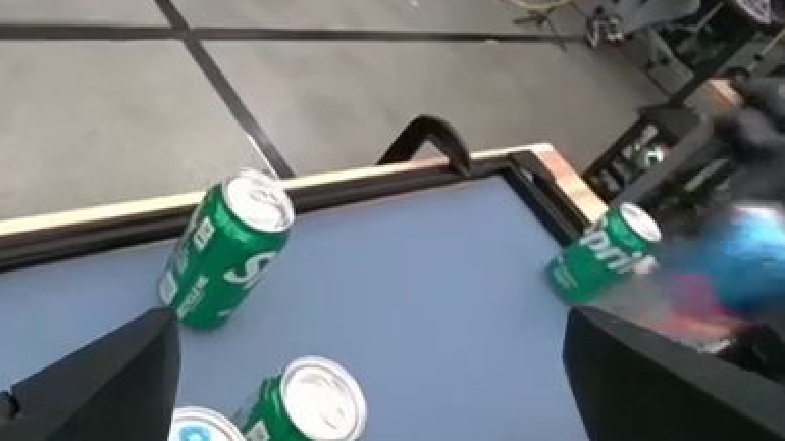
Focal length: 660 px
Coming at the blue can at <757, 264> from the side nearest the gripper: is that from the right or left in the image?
left
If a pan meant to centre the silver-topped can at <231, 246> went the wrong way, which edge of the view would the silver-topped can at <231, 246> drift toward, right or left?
left
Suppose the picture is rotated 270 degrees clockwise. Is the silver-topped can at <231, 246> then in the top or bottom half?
bottom
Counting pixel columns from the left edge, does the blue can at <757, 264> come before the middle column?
no
